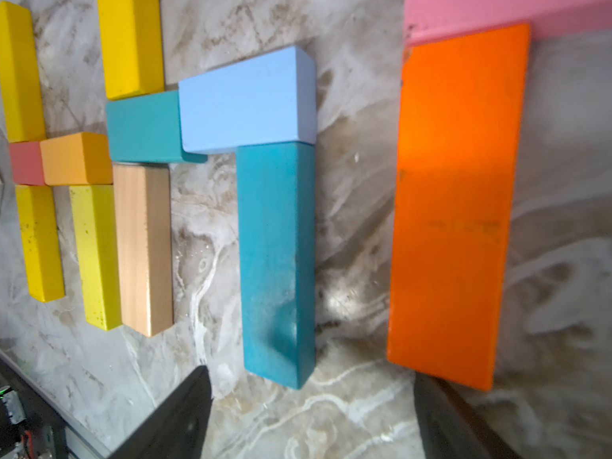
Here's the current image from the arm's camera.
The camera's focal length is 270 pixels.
| the long teal bar at x=277, y=258 depth from viewpoint | 4.0 inches. |
| depth of the light blue bar at x=248, y=98 | 3.9 inches. |
| lens-to-orange bar at x=454, y=197 distance | 2.8 inches. |
